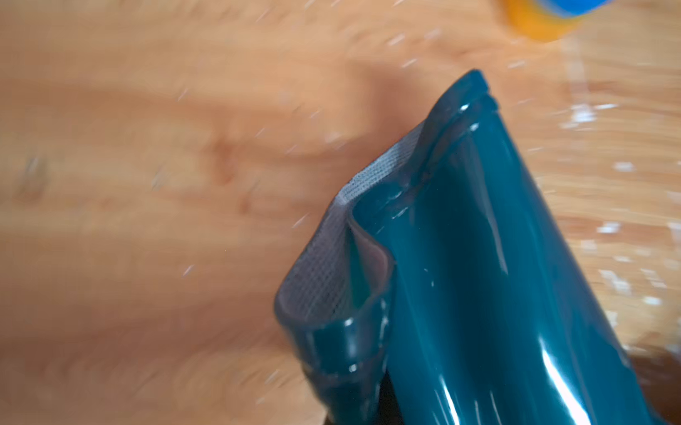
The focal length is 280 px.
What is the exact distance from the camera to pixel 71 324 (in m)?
0.155

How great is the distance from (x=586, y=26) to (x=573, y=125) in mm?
78

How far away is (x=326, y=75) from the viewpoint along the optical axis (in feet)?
0.597

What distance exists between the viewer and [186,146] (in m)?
0.172

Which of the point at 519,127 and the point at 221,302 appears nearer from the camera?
the point at 221,302

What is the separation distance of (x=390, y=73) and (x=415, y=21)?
0.139 ft

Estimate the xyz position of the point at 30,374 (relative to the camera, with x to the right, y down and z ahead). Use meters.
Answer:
(-0.152, 0.075, 0.151)

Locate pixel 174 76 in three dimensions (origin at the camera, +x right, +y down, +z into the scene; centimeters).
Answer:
(-10.0, -7.8, 18.0)

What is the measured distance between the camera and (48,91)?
6.95 inches

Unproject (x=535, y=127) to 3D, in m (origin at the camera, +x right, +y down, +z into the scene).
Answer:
(0.132, -0.054, 0.179)

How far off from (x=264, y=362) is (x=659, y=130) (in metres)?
0.297

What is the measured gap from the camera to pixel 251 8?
7.44 inches

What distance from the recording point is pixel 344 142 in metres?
0.174

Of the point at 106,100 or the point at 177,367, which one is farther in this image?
the point at 106,100

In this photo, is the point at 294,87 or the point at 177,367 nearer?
the point at 177,367

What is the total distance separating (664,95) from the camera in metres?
0.185

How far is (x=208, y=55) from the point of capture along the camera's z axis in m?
0.183

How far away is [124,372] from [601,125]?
320 mm

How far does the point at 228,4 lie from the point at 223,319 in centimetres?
18.4

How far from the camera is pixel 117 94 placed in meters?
0.177

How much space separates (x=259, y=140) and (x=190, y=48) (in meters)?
0.072
